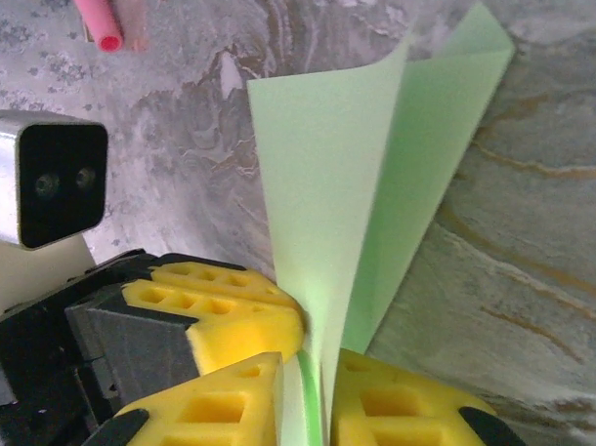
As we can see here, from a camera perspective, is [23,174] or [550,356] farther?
[23,174]

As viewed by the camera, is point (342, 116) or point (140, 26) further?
point (140, 26)

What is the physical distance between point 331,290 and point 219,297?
0.042 meters

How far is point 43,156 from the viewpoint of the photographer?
12.5 centimetres

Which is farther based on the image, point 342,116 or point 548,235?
point 342,116

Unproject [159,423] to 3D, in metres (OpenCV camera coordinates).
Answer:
(-0.022, 0.032, 0.060)

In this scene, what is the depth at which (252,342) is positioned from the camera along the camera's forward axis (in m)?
0.122

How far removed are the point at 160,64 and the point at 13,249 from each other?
0.155m

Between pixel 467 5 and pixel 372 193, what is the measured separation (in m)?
0.043

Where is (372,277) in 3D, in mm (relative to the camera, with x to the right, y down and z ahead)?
(20, 15, 101)

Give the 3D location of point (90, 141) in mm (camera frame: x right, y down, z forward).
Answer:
(-78, -31, 143)

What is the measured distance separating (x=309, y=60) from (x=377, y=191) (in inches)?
1.78

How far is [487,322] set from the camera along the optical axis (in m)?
0.076

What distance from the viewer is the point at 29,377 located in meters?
0.116

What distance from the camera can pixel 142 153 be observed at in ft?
1.169

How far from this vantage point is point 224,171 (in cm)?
18.4

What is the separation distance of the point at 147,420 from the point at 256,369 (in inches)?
0.97

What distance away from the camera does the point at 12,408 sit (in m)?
0.112

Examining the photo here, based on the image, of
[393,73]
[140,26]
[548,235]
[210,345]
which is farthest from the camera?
[140,26]

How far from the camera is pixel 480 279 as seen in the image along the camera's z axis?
7.6 cm

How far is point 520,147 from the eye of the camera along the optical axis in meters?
0.064

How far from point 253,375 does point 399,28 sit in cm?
7.9

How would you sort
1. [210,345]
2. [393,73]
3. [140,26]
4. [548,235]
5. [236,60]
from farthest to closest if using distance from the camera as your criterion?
[140,26] → [236,60] → [210,345] → [393,73] → [548,235]
